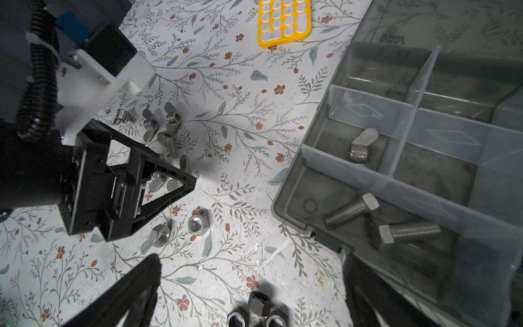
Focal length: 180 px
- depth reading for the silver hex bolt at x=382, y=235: 6.2 inches
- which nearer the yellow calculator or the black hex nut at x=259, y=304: the black hex nut
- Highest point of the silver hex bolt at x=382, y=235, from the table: 1.1 inches
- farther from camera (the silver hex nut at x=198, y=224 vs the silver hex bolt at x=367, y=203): the silver hex nut
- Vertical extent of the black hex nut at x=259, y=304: 0.8 inches
